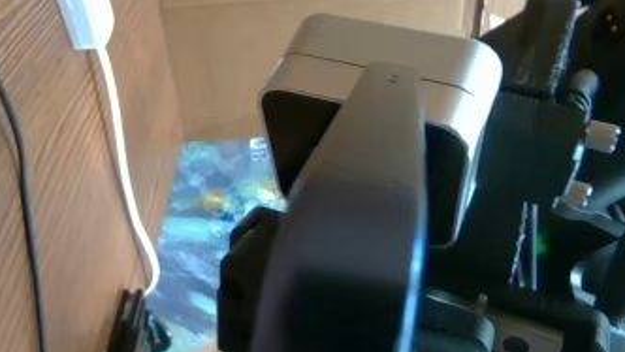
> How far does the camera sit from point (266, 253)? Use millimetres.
~165 millimetres.
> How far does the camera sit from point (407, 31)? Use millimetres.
~123 millimetres.
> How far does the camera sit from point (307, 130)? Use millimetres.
~120 millimetres.
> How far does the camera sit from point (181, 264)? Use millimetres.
~1147 millimetres.
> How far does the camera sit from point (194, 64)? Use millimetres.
~917 millimetres.
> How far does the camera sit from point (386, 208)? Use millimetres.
~55 millimetres.
